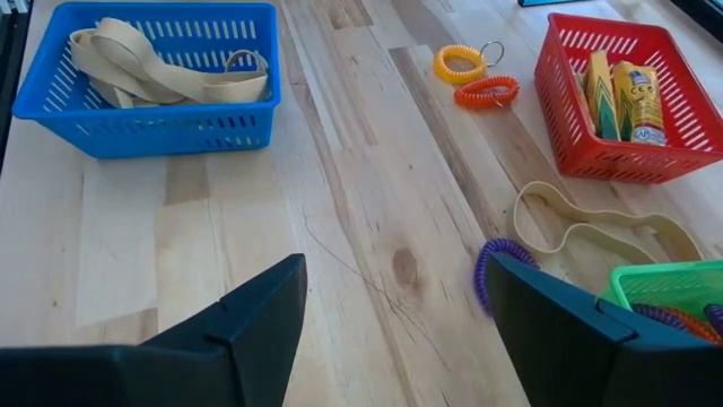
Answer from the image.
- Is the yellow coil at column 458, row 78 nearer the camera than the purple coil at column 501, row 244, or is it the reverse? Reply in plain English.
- The purple coil is in front.
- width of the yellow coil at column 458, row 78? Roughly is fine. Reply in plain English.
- Around 2 inches across.
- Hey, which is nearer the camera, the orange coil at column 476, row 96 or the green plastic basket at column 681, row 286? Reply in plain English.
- Looks like the green plastic basket.
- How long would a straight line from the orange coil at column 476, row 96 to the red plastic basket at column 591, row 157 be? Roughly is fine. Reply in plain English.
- roughly 4 inches
